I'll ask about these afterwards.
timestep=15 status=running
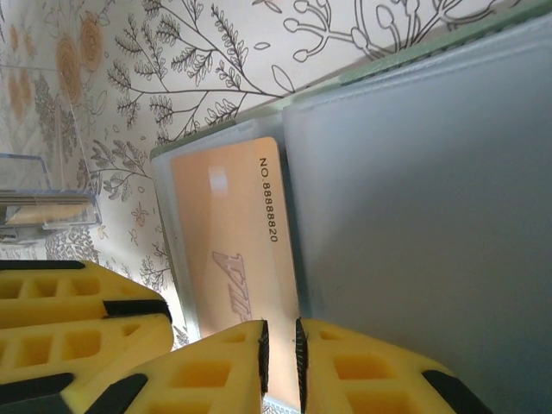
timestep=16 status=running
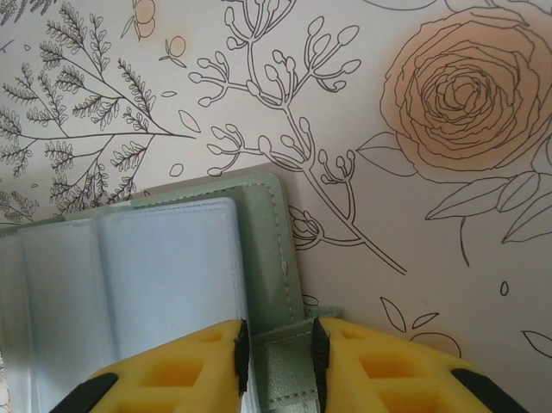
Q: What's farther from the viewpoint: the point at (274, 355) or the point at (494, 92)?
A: Farther: the point at (274, 355)
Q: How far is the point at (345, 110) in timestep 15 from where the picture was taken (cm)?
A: I'd estimate 8.2 cm.
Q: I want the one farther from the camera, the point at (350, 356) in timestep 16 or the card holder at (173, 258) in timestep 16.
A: The card holder at (173, 258) in timestep 16 is the more distant one.
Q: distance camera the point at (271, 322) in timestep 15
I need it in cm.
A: Roughly 10.8 cm from the viewpoint.
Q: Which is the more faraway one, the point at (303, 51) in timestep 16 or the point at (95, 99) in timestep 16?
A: My answer is the point at (95, 99) in timestep 16.
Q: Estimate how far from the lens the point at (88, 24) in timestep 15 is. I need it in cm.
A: The point at (88, 24) in timestep 15 sits about 17.8 cm away.
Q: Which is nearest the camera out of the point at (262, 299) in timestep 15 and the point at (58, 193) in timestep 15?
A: It's the point at (262, 299) in timestep 15.
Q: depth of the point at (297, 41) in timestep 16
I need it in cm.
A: I'd estimate 9.5 cm.
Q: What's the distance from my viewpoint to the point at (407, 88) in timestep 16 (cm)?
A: Estimated at 8.4 cm.
